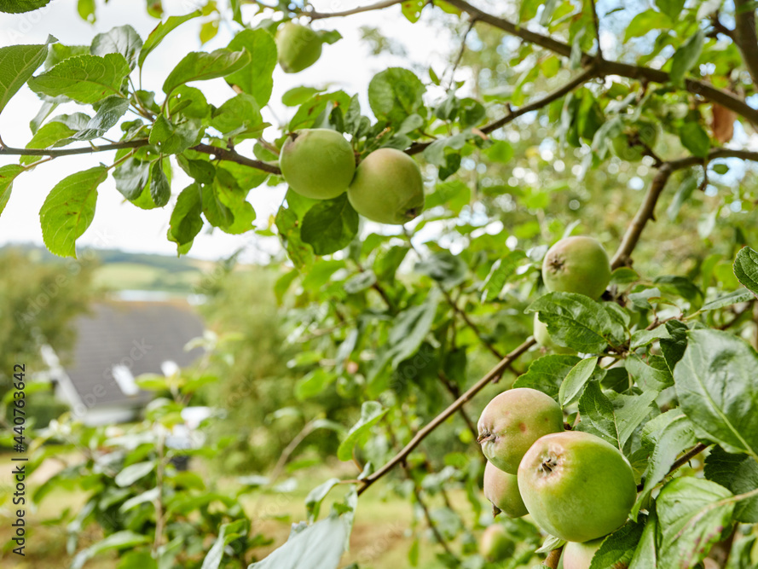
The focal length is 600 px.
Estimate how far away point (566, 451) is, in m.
0.339
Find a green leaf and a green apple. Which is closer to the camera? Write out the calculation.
Green leaf: at (735, 397), depth ≈ 29.0 cm
Green apple: at (576, 485), depth ≈ 33.0 cm
Depths: 29.0 < 33.0
Answer: green leaf
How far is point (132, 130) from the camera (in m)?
0.479
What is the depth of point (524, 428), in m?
0.388
